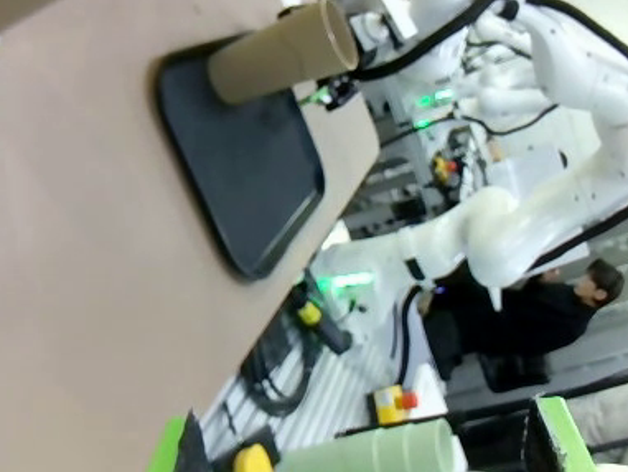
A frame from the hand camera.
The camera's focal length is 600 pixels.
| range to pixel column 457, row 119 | 252.7 cm |
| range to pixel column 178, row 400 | 49.6 cm |
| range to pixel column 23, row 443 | 34.0 cm |
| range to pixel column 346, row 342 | 110.7 cm |
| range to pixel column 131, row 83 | 53.9 cm |
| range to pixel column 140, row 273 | 49.4 cm |
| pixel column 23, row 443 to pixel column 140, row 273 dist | 18.9 cm |
